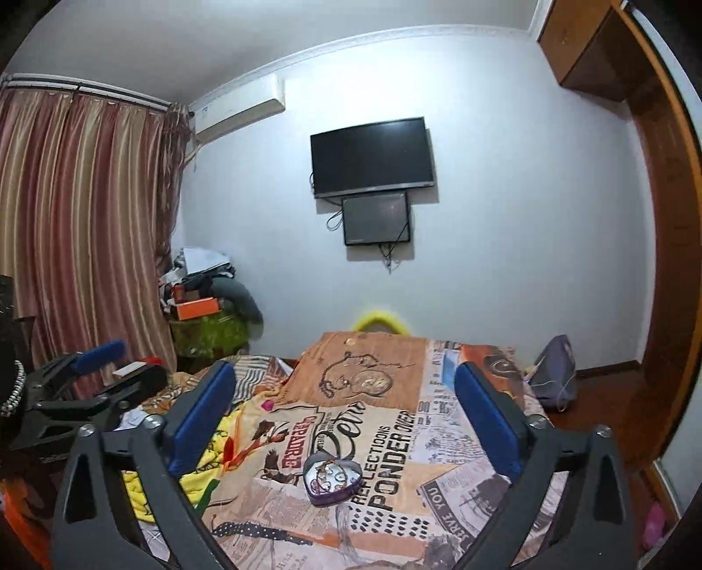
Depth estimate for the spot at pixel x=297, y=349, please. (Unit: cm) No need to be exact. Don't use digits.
One hundred ninety-three centimetres.
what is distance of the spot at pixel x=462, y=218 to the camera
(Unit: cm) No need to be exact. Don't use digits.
One hundred forty-two centimetres.
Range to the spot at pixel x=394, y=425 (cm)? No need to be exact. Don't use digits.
Fifty-three centimetres.
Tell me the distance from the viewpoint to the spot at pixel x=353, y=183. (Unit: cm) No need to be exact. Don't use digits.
One hundred fifty-one centimetres.
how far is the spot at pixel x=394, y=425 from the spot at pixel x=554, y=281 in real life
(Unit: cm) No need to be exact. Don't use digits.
One hundred forty-four centimetres.
